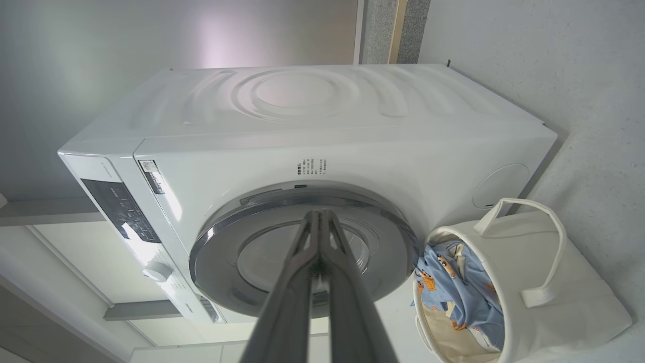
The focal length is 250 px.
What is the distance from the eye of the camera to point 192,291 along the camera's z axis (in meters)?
0.628

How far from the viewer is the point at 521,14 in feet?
1.639

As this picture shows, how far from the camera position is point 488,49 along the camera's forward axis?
60.3cm

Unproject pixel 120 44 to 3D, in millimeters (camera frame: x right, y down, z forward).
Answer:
(-868, -594, 1048)

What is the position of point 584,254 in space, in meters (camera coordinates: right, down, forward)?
(0.464, 0.131, 0.409)

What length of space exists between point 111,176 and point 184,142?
136 mm

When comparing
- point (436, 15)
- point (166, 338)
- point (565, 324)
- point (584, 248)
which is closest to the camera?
point (565, 324)

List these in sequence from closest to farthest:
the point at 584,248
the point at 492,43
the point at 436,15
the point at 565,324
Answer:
1. the point at 565,324
2. the point at 584,248
3. the point at 492,43
4. the point at 436,15

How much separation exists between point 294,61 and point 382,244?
1026mm

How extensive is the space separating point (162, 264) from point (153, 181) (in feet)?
0.882

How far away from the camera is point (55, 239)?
4.552 ft

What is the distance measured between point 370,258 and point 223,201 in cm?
34.3

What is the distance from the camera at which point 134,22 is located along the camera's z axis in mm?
1012

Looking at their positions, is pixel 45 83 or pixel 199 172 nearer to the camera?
pixel 199 172

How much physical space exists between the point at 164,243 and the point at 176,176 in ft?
0.652

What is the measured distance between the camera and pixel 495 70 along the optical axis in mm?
585

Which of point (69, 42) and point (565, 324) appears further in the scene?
point (69, 42)

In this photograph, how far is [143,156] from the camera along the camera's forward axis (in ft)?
1.228

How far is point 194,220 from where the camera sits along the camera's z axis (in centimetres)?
46.6

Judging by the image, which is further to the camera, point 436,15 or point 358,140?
point 436,15

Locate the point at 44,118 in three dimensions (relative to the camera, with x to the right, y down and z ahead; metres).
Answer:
(-1.390, -0.314, 1.188)

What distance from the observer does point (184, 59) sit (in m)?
1.133

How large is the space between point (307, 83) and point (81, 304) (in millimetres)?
2219
